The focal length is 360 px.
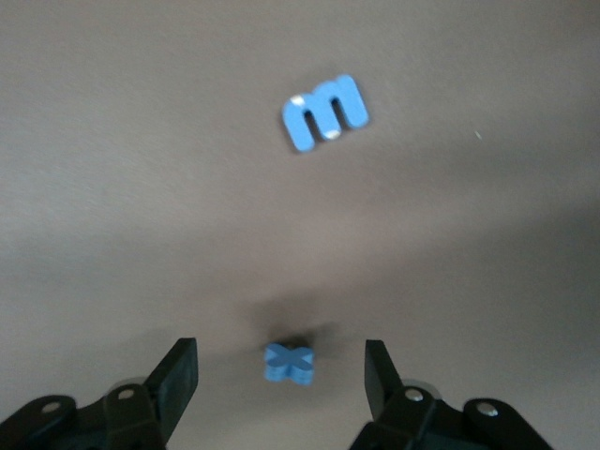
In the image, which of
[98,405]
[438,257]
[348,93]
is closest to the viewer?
[98,405]

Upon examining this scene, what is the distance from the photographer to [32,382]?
187mm

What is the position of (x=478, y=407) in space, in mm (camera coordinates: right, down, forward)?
(50, 51, 102)

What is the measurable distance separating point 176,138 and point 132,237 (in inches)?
2.09

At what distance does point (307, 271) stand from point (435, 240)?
0.067m

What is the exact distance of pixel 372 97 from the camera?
0.565 ft

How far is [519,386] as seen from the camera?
0.646ft

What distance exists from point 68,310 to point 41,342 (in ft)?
0.074

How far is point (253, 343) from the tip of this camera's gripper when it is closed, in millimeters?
29

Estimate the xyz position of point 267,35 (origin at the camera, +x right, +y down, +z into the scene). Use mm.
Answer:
(-16, -89, 166)

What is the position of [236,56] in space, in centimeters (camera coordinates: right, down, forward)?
(-3.1, -8.0, 16.7)

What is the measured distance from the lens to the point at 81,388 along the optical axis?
18.8 cm

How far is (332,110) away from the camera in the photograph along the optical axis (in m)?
0.165

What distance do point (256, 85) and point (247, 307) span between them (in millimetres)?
109

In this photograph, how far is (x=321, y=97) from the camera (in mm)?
164

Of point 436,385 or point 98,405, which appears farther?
point 436,385

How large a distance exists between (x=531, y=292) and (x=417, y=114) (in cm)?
11.0

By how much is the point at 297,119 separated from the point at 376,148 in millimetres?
41

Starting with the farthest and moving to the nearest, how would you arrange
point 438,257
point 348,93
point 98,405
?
point 438,257 > point 348,93 > point 98,405

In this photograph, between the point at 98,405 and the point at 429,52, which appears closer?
the point at 98,405

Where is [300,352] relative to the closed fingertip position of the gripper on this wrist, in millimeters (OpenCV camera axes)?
(9, 0, 19)

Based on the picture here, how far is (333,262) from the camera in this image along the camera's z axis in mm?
183

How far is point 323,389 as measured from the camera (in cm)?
19.4

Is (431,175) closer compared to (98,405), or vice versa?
(98,405)

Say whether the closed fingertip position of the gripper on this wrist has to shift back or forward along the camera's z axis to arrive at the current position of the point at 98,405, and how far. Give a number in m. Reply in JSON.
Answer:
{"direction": "back", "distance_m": 0.052}

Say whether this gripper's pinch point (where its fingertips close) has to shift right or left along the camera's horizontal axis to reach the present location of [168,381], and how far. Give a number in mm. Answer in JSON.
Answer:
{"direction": "left", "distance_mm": 36}

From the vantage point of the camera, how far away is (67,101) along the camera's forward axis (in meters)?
0.167
